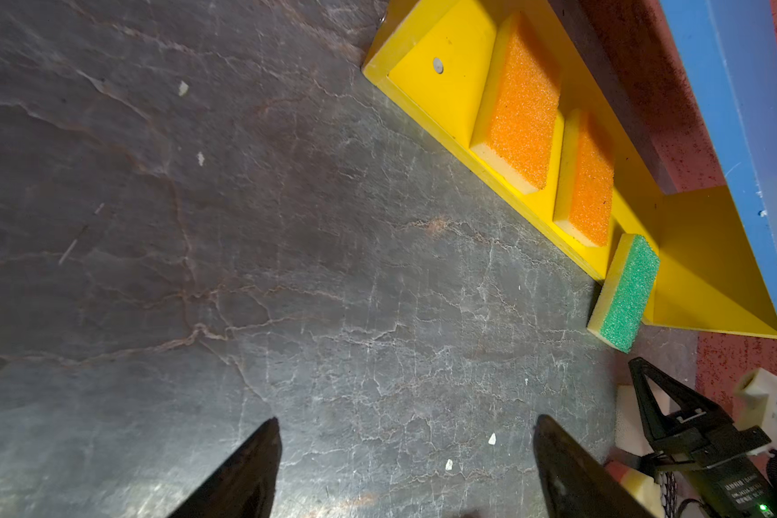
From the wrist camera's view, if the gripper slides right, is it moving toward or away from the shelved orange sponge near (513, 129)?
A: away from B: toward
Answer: B: toward
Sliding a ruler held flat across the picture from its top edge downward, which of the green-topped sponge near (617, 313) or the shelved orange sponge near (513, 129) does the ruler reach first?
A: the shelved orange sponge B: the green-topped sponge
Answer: A: the shelved orange sponge
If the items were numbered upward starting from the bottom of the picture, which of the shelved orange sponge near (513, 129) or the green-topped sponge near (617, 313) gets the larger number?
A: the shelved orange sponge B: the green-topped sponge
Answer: A: the shelved orange sponge
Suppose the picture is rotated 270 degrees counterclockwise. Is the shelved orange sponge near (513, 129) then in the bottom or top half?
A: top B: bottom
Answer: B: bottom
